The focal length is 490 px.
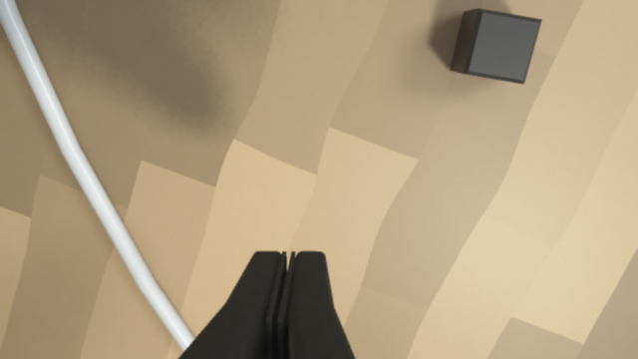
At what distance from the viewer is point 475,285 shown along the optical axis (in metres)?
0.194

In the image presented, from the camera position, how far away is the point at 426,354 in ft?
0.665

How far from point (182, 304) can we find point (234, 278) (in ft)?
0.080

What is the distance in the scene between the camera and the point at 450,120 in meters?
0.176

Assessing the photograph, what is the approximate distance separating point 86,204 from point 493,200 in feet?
0.506

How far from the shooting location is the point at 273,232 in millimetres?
189

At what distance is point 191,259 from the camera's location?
192 millimetres

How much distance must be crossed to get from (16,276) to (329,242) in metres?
0.125

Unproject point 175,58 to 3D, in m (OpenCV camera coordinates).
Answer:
(-0.050, -0.042, 0.171)

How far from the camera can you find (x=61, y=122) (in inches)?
6.79

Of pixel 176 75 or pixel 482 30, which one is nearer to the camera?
pixel 482 30

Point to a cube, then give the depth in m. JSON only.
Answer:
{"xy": [494, 45], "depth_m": 0.150}

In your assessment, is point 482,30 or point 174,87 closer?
point 482,30

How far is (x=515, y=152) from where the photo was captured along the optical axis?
179 mm

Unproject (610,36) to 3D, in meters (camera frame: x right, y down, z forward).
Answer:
(0.099, -0.049, 0.167)

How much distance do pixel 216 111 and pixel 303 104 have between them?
0.031 m

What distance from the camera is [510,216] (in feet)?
0.609

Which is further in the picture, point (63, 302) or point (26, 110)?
point (63, 302)
